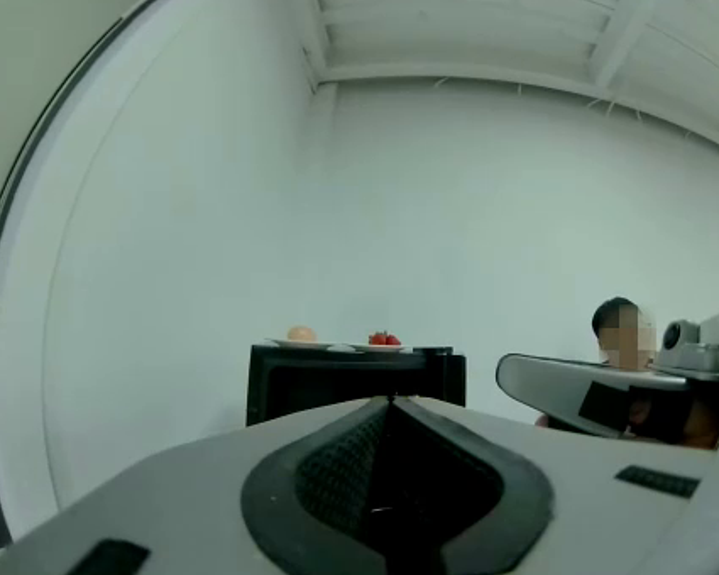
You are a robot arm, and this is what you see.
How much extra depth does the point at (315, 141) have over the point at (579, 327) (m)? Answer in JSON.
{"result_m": 0.39}
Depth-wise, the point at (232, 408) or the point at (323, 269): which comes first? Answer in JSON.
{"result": "point at (232, 408)"}
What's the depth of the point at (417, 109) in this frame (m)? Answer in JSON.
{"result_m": 1.39}
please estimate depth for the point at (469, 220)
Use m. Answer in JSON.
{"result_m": 1.22}
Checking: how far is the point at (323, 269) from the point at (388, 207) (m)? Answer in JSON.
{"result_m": 0.48}
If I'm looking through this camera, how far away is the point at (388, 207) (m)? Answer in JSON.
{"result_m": 1.31}
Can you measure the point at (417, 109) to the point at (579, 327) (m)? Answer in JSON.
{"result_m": 1.61}
